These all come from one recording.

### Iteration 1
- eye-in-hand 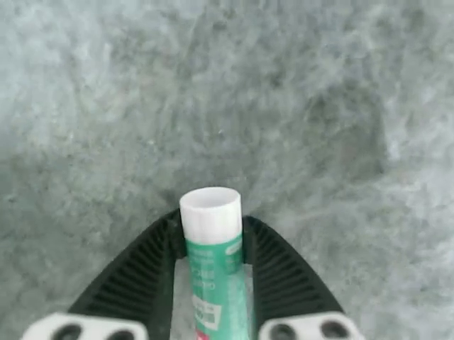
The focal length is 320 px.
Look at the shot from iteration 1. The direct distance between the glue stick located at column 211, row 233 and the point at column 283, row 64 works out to 0.061 meters.

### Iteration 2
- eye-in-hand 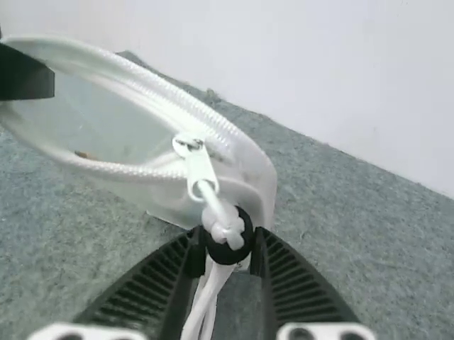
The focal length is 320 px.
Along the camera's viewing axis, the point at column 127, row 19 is 0.521 meters out.
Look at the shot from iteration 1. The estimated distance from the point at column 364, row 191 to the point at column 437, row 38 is 0.058 meters.
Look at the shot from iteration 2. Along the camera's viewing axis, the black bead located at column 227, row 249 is 0.119 meters out.
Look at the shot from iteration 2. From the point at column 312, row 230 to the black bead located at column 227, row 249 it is 0.200 meters.
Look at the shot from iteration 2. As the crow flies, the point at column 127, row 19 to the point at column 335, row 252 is 0.474 meters.
